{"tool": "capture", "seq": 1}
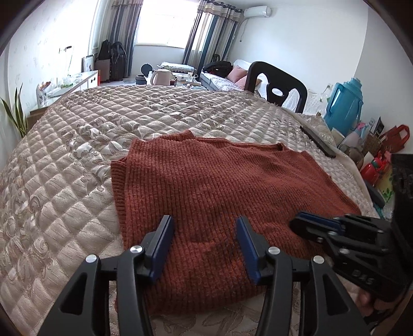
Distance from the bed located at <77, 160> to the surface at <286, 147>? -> About 33.5 cm, straight-line.
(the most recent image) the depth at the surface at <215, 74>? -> Its depth is about 270.2 cm.
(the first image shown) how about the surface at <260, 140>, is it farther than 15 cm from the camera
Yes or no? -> yes
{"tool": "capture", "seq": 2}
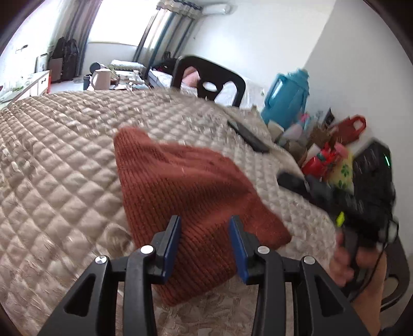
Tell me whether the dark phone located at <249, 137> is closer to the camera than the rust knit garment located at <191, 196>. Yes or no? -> no
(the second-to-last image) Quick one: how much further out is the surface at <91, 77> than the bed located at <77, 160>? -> That's about 134.4 cm.
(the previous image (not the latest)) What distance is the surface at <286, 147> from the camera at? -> The camera is 26.9 cm from the surface at <286, 147>.
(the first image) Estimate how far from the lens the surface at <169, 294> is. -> Close to 7.5 cm.
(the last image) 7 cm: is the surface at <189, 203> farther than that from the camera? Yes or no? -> yes
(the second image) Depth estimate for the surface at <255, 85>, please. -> Roughly 168.9 cm from the viewpoint.
